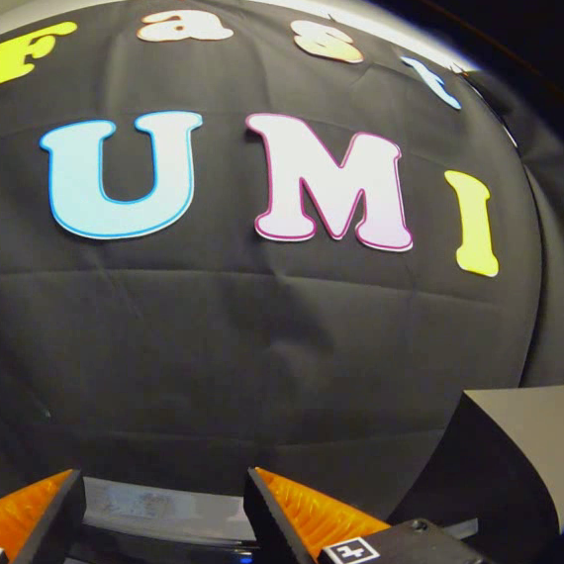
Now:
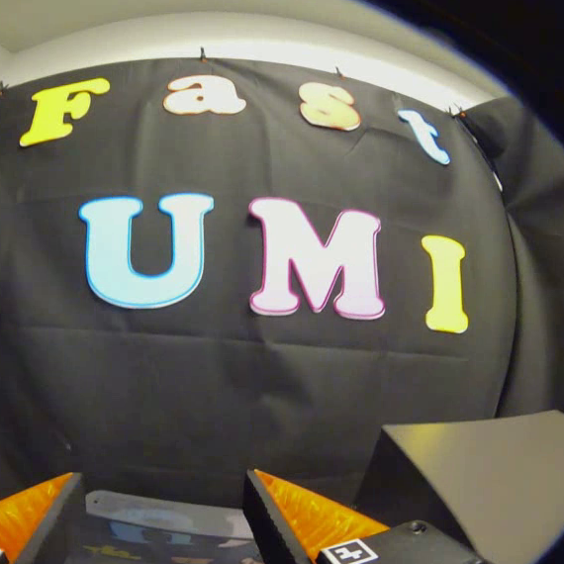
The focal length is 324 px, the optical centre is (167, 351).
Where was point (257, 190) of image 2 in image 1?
[254, 107]
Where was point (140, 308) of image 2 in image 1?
[118, 238]
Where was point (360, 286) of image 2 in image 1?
[384, 213]
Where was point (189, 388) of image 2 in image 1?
[184, 335]
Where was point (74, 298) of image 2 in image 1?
[40, 237]
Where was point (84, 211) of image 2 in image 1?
[46, 140]
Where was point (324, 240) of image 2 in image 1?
[338, 161]
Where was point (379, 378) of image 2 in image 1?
[408, 322]
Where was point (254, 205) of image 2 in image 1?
[252, 119]
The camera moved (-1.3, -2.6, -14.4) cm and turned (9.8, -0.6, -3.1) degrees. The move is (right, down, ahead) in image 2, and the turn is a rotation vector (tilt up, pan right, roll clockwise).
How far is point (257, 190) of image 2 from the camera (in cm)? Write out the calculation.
In image 1: (254, 107)
Lens distortion: too large to triangulate
Depth by eye ≈ 68.8 cm
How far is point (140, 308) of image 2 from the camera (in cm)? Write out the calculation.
In image 1: (118, 238)
Lens distortion: too large to triangulate
Depth by eye ≈ 76.3 cm
